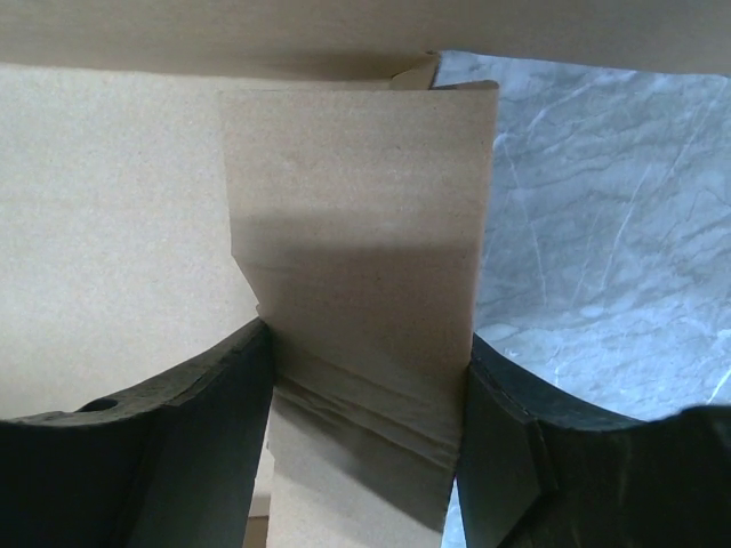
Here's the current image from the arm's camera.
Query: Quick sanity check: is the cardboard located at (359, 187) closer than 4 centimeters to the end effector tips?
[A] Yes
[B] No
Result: B
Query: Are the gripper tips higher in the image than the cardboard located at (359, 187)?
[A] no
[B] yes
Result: A
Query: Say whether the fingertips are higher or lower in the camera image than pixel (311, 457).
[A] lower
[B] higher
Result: B
